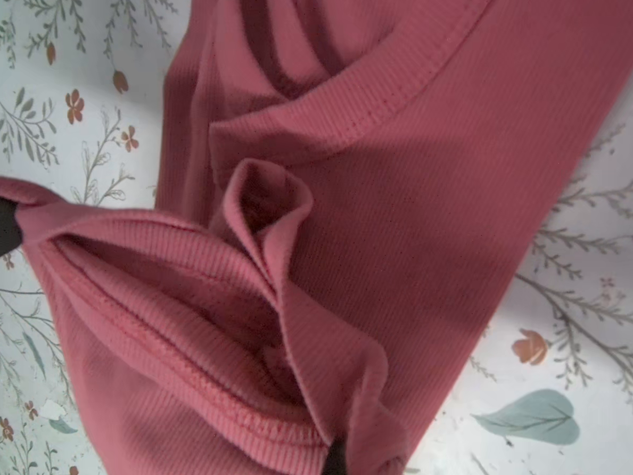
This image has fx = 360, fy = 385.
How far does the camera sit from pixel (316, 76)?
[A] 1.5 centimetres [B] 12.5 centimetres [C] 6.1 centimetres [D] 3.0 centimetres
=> B
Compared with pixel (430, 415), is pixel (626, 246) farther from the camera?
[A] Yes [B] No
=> B
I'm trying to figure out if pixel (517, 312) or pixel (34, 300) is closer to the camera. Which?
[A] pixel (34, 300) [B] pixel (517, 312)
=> B
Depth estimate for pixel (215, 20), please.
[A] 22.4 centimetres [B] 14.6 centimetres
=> B
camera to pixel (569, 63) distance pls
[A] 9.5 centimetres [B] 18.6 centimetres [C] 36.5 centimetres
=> A
